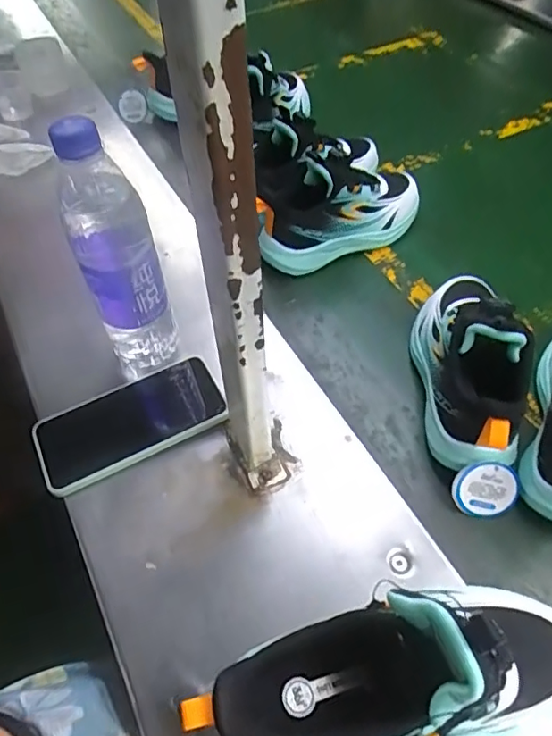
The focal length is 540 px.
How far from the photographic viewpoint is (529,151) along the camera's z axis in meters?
0.763

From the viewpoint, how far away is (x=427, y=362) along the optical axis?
1.637ft

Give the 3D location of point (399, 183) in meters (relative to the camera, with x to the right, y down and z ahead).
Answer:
(0.145, -0.215, 0.635)

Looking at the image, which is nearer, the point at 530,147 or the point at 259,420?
the point at 259,420

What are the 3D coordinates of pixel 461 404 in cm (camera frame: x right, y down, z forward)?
(14.7, 2.9, 43.2)

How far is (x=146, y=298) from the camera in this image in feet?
1.479

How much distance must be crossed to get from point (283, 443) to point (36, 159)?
529mm

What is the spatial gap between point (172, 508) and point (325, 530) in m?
0.121

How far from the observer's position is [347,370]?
1.776 feet

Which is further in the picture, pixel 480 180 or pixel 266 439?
pixel 480 180

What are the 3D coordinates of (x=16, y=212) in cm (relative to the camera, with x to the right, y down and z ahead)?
(-32.1, -19.3, 67.2)

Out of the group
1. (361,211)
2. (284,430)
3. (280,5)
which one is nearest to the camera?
(284,430)

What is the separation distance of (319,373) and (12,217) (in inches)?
17.40

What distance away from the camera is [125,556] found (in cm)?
41.3

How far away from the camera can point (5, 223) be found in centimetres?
68.4

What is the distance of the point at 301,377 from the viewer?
19.80 inches

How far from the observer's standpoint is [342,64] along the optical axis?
93.5cm

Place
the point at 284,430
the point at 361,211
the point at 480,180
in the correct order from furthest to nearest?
1. the point at 480,180
2. the point at 361,211
3. the point at 284,430

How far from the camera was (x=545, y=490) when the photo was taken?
1.364 feet

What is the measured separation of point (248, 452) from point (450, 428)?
0.539 ft

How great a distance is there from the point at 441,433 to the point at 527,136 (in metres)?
0.557

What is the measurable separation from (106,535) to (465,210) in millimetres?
571

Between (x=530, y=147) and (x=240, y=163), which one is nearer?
(x=240, y=163)
